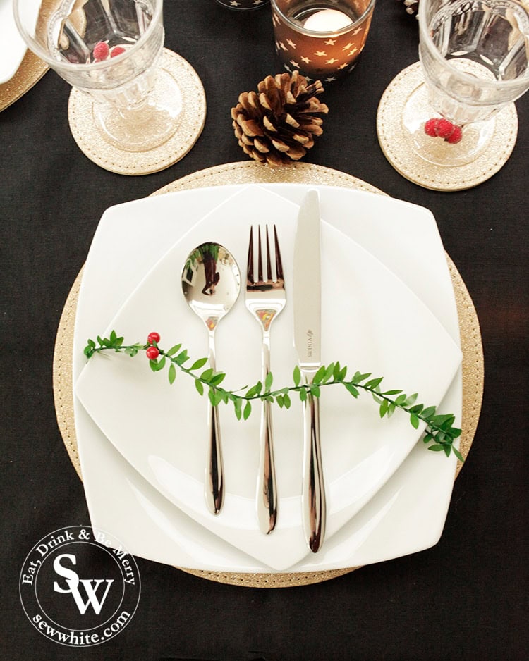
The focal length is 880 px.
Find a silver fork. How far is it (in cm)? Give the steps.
Pixel: (264, 313)
Edge pixels: (266, 227), (266, 533)
Size in the image = 533 - 227 = 306 px
Physical size ≈ 20.8 cm
Depth = focal length * physical size / size in the image = 880 * 20.8 / 306 = 59.8 cm
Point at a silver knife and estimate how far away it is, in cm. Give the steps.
Pixel: (310, 362)
Edge pixels: (307, 193), (313, 551)
Size in the image = sqrt((313 - 307)^2 + (551 - 193)^2) = 358 px
Physical size ≈ 24.1 cm
Depth = focal length * physical size / size in the image = 880 * 24.1 / 358 = 59.2 cm
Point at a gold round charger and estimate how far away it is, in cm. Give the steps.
Pixel: (300, 178)
Edge pixels: (53, 379), (472, 312)
Size in the image = sqrt((472 - 53)^2 + (379 - 312)^2) = 424 px
Physical size ≈ 31.1 cm
Depth = focal length * physical size / size in the image = 880 * 31.1 / 424 = 64.5 cm
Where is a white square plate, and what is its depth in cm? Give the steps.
Pixel: (195, 534)
Edge pixels: (254, 568), (274, 184)
Size in the image = sqrt((274 - 254)^2 + (568 - 184)^2) = 385 px
Physical size ≈ 25.3 cm
Depth = focal length * physical size / size in the image = 880 * 25.3 / 385 = 57.8 cm
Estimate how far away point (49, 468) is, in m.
0.64
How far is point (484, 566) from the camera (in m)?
0.62
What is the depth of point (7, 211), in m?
0.68
